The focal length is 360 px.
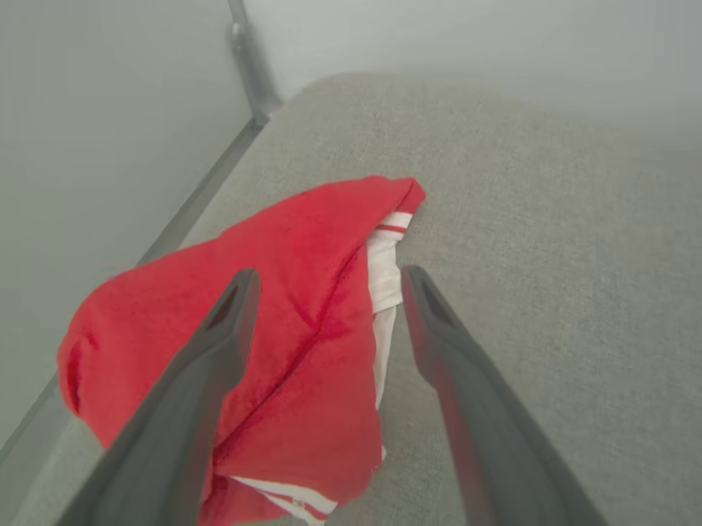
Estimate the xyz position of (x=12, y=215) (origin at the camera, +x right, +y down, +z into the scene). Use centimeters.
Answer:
(-35.2, -4.9, 35.2)

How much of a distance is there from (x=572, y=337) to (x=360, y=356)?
0.122 m

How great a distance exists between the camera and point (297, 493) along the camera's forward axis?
149 millimetres

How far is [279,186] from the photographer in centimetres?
26.5

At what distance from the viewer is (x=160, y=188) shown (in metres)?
0.524

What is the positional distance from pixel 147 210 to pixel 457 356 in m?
0.554

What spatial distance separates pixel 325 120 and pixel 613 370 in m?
0.263

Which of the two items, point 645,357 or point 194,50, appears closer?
point 645,357

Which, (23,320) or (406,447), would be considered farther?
(23,320)

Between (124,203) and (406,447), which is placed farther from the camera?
(124,203)

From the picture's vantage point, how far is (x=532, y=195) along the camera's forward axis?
0.245 meters

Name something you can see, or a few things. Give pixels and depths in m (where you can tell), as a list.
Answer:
- corner post [246, 58]
- garment [297, 307]: 0.189 m

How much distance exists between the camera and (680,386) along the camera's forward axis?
188mm

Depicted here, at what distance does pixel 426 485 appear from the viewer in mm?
178

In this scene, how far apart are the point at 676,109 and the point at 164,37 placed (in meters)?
0.634

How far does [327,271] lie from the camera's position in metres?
0.197

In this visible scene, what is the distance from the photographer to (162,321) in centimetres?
18.0

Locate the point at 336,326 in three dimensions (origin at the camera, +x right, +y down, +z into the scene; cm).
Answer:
(-0.8, 3.3, 18.5)
